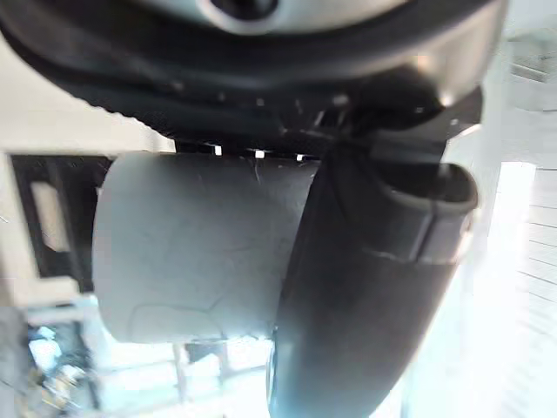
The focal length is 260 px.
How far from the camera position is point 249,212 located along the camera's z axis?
0.295ft

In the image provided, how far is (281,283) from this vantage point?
0.09 m

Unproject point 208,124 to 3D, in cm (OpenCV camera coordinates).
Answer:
(-2.1, -2.5, 6.9)

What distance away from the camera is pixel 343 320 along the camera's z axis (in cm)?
7.1

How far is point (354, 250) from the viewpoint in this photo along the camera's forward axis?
64 mm

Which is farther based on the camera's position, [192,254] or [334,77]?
[192,254]

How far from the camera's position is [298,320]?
0.08 m

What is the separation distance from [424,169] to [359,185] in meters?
0.02

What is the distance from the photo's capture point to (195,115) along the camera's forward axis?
0.06 meters

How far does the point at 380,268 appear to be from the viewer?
6.4cm

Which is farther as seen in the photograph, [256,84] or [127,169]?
[127,169]

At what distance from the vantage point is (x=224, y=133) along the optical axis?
2.92 inches

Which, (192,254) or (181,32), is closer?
(181,32)

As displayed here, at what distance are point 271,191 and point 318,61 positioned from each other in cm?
4.9

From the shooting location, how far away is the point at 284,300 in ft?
0.27

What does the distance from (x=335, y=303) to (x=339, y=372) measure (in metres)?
0.03

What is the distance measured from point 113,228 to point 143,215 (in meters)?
0.01

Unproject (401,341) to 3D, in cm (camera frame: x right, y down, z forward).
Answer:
(3.2, 3.6, 7.7)

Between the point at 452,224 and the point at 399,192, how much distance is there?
0.01 metres

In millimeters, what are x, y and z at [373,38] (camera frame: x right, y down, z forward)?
(14, -31, 46)

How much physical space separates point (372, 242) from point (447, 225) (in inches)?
0.69
